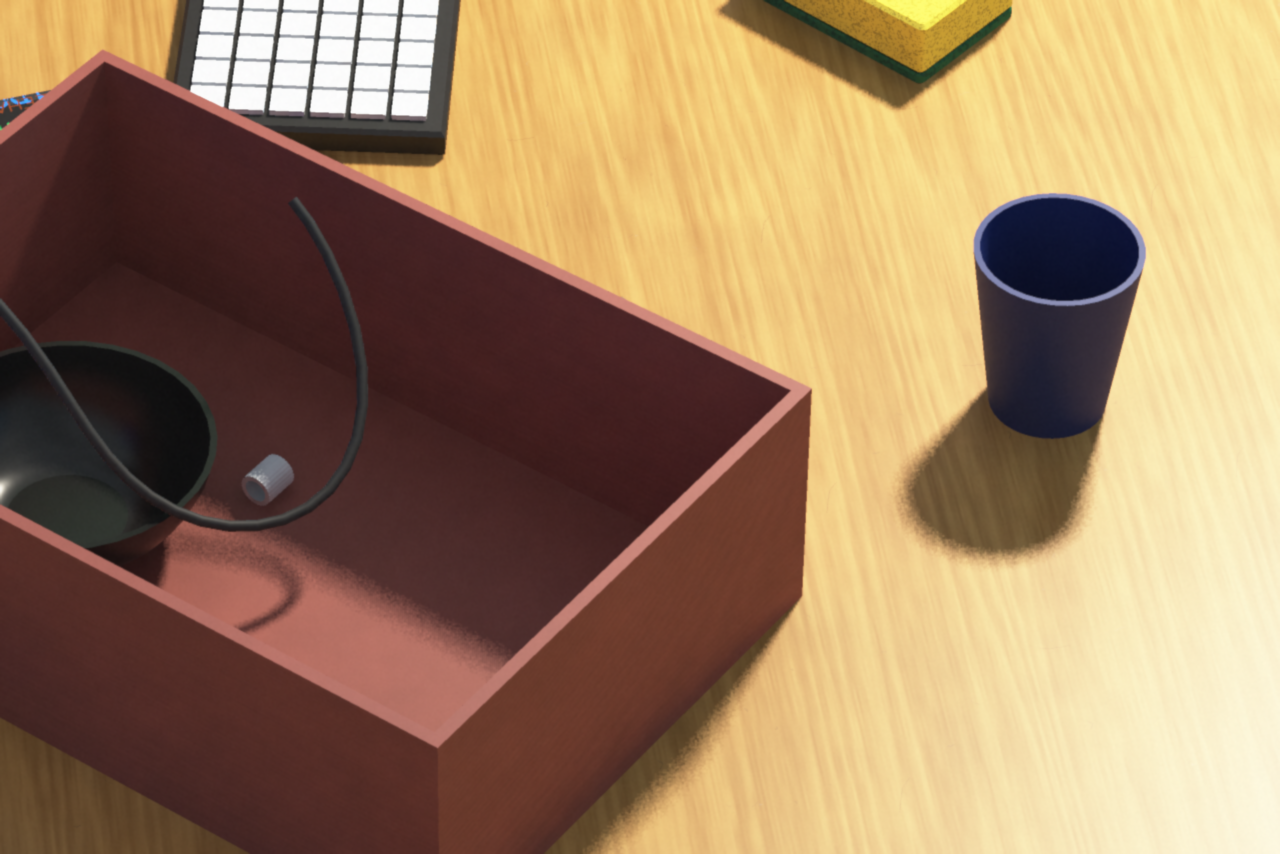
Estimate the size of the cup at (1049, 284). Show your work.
Real span ~ 10.7 cm
Endpoints: (1011, 428), (1074, 195)
Apparent span = sqrt((1074 - 1011)**2 + (428 - 195)**2) = 241 px
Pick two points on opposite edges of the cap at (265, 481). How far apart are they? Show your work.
Real span ~ 2.4 cm
Endpoints: (248, 497), (287, 462)
Apparent span = sqrt((287 - 248)**2 + (497 - 462)**2) = 52 px
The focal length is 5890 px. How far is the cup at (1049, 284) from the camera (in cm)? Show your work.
Depth = focal length * real span / apparent span = 5890 * 10.7 / 241 = 261.5 cm
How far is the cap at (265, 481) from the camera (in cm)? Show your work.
Depth = focal length * real span / apparent span = 5890 * 2.4 / 52 = 271.8 cm
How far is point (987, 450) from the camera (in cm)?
260.4
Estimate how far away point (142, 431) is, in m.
2.57
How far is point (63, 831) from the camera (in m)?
2.42
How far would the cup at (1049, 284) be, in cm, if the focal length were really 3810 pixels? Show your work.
Depth = focal length * real span / apparent span = 3810 * 10.7 / 241 = 169.2 cm
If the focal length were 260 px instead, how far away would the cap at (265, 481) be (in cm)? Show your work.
Depth = focal length * real span / apparent span = 260 * 2.4 / 52 = 12.0 cm
